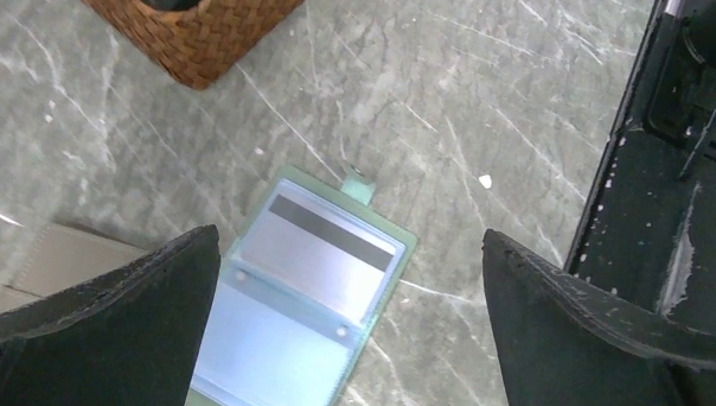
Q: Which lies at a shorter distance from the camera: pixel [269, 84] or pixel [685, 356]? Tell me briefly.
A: That's pixel [685, 356].
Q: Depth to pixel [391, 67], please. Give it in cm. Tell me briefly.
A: Around 38.4 centimeters.
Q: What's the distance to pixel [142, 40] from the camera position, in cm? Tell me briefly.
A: Approximately 34.2 centimeters.
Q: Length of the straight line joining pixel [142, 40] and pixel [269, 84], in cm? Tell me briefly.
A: About 8.9 centimeters, straight-line.
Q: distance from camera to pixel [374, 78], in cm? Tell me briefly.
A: Looks like 38.0 centimeters.
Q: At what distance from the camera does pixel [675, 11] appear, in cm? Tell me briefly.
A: 42.1 centimeters, roughly.
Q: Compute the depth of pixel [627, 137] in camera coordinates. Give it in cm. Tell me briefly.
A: Estimated at 38.3 centimeters.
